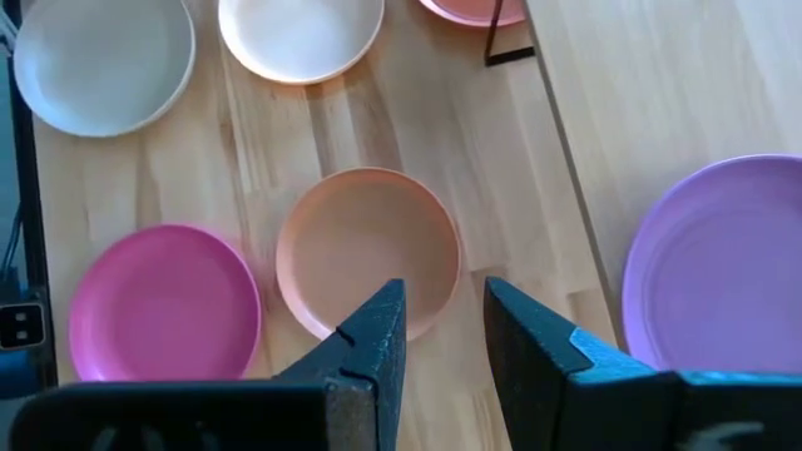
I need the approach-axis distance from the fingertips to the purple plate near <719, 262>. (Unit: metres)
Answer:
0.151 metres
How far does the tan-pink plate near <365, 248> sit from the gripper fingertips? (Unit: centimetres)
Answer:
32.6 centimetres
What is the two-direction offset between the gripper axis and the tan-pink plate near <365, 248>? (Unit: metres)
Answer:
0.056 metres to the left, 0.117 metres down
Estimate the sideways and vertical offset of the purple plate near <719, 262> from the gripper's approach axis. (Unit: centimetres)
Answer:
20.0 centimetres to the right, 6.3 centimetres down
